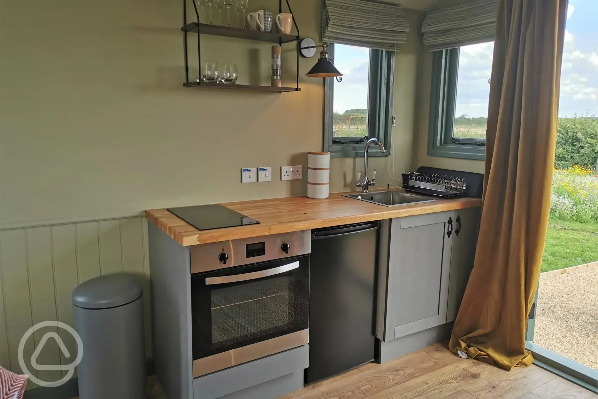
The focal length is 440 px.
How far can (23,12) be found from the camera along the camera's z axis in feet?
6.43

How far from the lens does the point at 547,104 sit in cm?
235

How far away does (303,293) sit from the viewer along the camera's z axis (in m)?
2.27

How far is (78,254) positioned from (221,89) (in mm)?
1163

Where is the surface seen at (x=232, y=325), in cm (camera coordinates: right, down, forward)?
(-32, 60, 207)

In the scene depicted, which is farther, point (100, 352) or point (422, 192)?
point (422, 192)

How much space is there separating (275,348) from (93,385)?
33.8 inches

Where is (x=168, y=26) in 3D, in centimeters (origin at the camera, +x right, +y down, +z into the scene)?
(-69, -91, 230)

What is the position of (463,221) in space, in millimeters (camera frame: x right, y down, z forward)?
(1058, 141, 2811)

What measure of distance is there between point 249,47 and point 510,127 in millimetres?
1610

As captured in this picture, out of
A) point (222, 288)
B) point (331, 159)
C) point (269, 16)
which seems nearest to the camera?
point (222, 288)

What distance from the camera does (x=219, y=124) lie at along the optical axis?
8.27ft

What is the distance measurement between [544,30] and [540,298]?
1660mm

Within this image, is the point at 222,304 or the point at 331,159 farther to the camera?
the point at 331,159

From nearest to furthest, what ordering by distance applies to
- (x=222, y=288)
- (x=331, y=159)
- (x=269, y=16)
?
(x=222, y=288), (x=269, y=16), (x=331, y=159)

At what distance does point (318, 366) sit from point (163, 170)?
1.38 meters

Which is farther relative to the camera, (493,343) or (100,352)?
(493,343)

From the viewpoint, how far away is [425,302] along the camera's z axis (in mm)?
2723

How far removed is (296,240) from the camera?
7.12 ft

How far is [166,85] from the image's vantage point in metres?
2.33

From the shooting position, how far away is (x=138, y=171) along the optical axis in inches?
91.1

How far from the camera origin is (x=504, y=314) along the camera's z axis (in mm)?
2652

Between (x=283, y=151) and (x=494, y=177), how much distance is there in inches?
51.0
